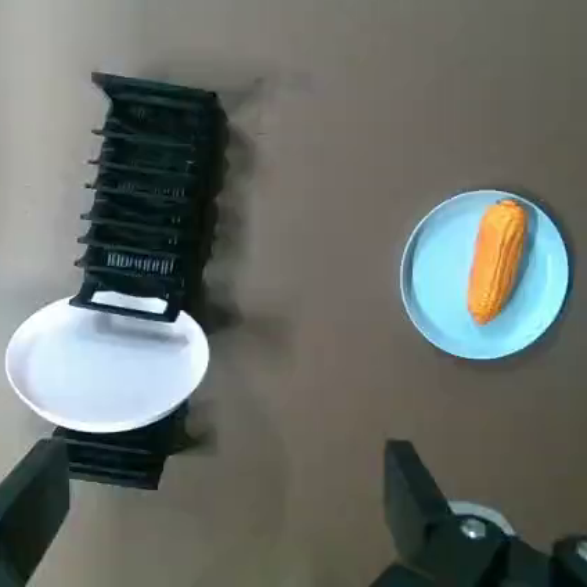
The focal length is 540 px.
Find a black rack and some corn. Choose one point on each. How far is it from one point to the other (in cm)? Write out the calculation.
Black rack: pixel (157, 179), depth ≈ 55.4 cm
Corn: pixel (496, 255), depth ≈ 55.4 cm
Difference in the image plane ≈ 36.0 cm
Depth difference = 55.4 − 55.4 = 0.0 cm
Distance = √(difference in the image plane² + depth difference²) = √(36.0² + 0.0²) = 36.0 cm
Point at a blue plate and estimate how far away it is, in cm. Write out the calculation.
Location: (438, 258)
Edge pixels: (484, 190), (484, 359)
Span in pixels = 359 − 190 = 169 px
Physical span ≈ 18.6 cm
Depth = focal length × physical span ÷ span in pixels = 540 × 18.6 ÷ 169 = 59.4 cm
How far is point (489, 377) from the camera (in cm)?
60.5
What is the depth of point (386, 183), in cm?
58.5
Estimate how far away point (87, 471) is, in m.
0.538
